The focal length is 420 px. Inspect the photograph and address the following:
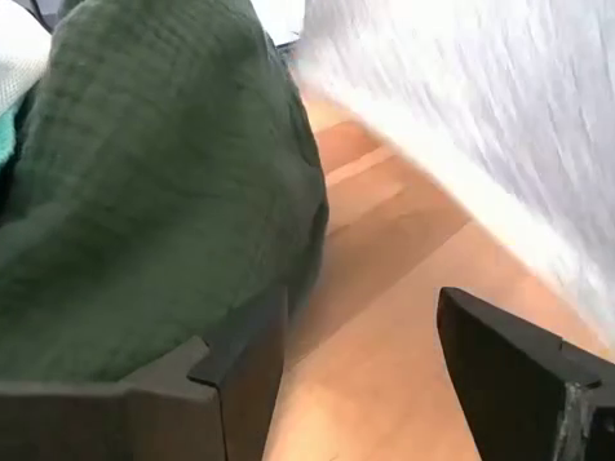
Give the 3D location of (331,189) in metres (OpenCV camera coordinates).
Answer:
(0.017, -0.028, 0.290)

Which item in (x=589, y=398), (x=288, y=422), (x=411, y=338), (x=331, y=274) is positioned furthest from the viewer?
(x=331, y=274)

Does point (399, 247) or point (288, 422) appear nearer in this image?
point (288, 422)

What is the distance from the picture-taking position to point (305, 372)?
0.19m

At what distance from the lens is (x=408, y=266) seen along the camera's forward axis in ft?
0.78

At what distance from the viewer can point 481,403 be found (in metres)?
0.08

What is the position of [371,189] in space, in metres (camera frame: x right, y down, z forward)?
(0.045, -0.029, 0.292)

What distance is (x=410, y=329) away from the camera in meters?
0.21

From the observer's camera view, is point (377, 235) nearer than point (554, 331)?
No

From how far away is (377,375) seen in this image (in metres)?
0.19

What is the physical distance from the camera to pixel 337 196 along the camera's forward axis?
0.929 ft

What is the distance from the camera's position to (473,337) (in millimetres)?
83

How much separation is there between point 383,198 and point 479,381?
212 mm

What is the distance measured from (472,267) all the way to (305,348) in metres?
0.11

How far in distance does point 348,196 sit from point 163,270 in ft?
0.58

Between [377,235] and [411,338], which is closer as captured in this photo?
[411,338]

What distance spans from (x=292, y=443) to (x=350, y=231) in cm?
13.0

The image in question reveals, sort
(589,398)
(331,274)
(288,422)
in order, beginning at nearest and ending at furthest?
(589,398) < (288,422) < (331,274)

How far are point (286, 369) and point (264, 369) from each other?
113mm

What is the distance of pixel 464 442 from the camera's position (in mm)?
168

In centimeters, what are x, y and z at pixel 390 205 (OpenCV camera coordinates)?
(5.6, -1.6, 27.8)

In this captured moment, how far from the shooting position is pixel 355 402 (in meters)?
0.18
